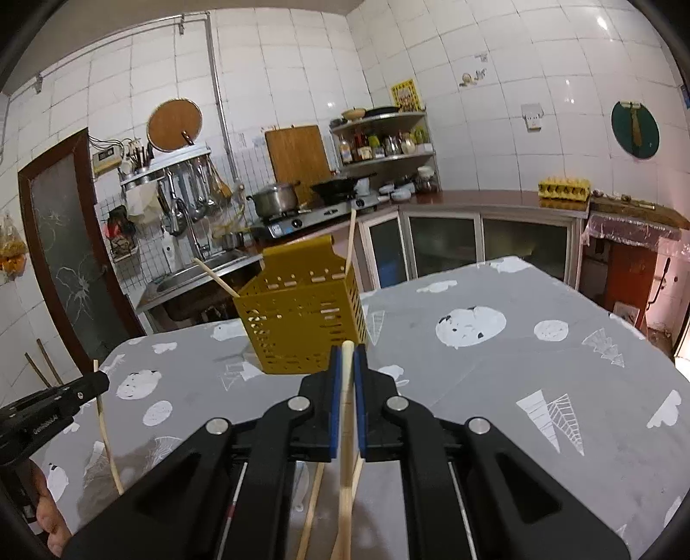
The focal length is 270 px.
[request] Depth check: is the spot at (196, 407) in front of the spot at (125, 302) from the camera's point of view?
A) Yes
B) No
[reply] A
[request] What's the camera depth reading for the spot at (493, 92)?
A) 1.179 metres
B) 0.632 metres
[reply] A
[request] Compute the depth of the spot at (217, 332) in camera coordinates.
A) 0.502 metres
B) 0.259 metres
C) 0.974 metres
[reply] A
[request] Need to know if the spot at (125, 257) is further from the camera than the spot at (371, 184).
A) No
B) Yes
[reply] A
